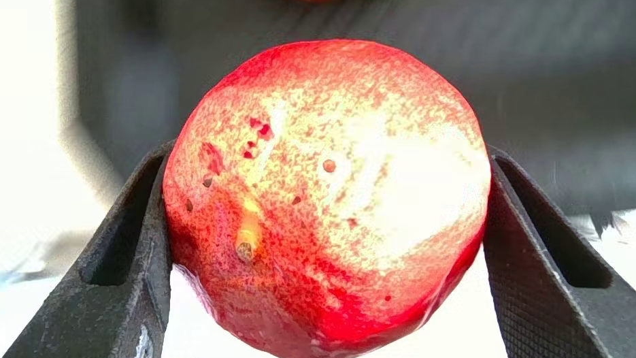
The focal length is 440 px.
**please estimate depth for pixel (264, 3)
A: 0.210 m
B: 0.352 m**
A

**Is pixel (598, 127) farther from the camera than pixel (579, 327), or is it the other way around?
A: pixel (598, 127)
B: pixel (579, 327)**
A

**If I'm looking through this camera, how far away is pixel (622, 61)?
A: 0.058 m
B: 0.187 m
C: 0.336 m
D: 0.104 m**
B

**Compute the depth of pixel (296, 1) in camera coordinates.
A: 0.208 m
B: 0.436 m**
A

